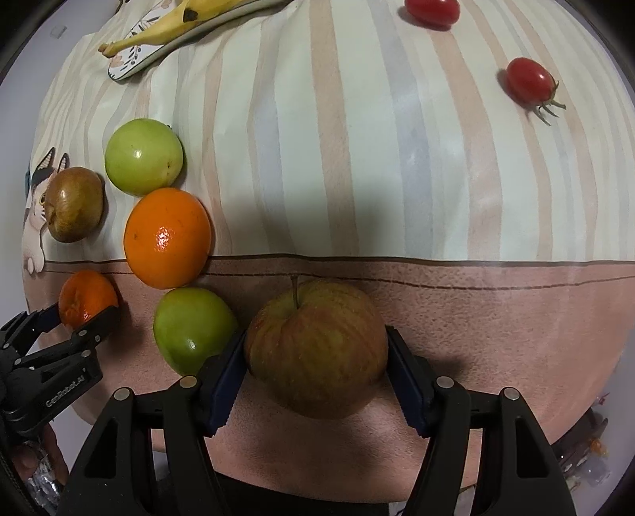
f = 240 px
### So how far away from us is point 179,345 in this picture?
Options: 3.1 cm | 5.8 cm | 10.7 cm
10.7 cm

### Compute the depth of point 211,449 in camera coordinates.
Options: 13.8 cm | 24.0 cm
13.8 cm

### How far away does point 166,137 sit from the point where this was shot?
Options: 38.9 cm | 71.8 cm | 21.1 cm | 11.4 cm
11.4 cm

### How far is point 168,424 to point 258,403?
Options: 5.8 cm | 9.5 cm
9.5 cm

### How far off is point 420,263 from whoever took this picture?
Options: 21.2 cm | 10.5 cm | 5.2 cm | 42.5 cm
10.5 cm

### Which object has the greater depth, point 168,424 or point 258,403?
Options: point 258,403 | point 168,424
point 258,403

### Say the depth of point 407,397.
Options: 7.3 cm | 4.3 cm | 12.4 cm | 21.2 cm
7.3 cm

